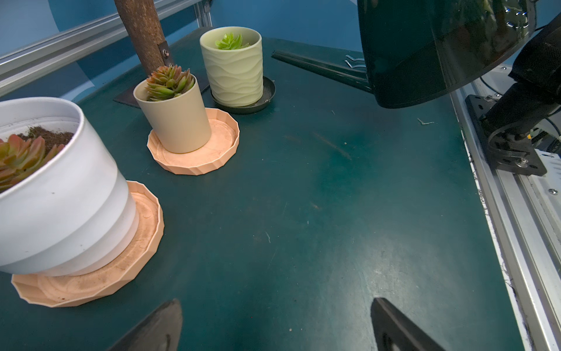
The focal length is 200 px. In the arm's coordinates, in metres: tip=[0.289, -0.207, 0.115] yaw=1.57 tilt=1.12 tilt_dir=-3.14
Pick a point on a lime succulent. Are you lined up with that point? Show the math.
Lime succulent: pixel (230, 42)
Where the gripper would land if lowered vertically: (277, 322)
Offset right in the image: about -0.084 m
Offset up in the image: about 0.388 m
Image right, in the arm's axes = (cos(yaw), sin(yaw)) = (cos(1.57), sin(1.57)) = (0.001, 1.000)
Image up, in the arm's axes = (-sin(yaw), cos(yaw)) = (-1.000, 0.001)
Move = offset right * image right + offset up * image up = -0.084 * (0.001, 1.000) + 0.388 * (-1.000, 0.001) = (-0.388, -0.084) m
Goal = tip + move = (0.289, -0.207) + (-0.388, -0.084) = (-0.099, -0.291) m
Distance to move = sqrt((-0.388)^2 + (-0.084)^2) = 0.397 m
Lined up (within 0.02 m)? 0.397 >= 0.02, so no
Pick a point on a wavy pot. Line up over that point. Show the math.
Wavy pot: pixel (235, 75)
Where the gripper would land if lowered vertically: (277, 322)
Offset right in the image: about -0.072 m
Offset up in the image: about 0.324 m
Image right, in the arm's axes = (cos(yaw), sin(yaw)) = (cos(1.57), sin(1.57)) = (0.001, 1.000)
Image up, in the arm's axes = (-sin(yaw), cos(yaw)) = (-1.000, 0.001)
Move = offset right * image right + offset up * image up = -0.072 * (0.001, 1.000) + 0.324 * (-1.000, 0.001) = (-0.324, -0.072) m
Goal = tip + move = (0.289, -0.207) + (-0.324, -0.072) = (-0.035, -0.279) m
Distance to move = sqrt((-0.324)^2 + (-0.072)^2) = 0.332 m
Lined up before the move (within 0.02 m)? 0.332 >= 0.02, so no
